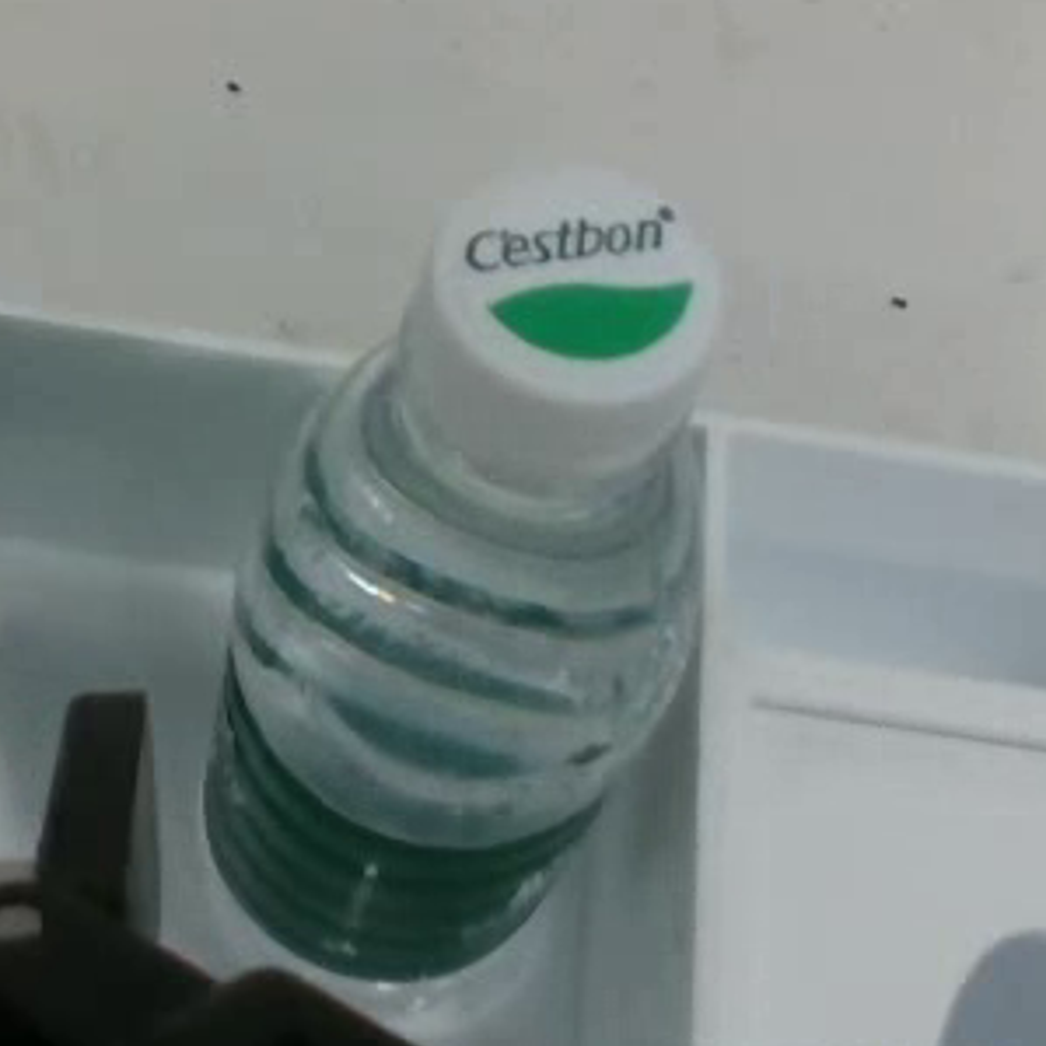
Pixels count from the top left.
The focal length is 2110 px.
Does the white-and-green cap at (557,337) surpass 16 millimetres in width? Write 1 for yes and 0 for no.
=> 1
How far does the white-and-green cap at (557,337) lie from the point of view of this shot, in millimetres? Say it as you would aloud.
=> two hundred six millimetres
